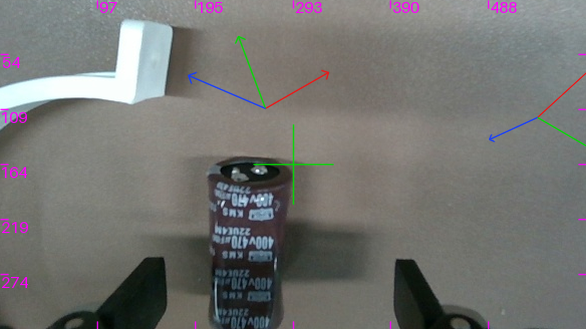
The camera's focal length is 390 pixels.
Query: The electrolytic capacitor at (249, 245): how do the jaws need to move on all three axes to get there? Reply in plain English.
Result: 8 millimeters to the left, 27 millimeters up and 30 millimeters back from the fingertips.
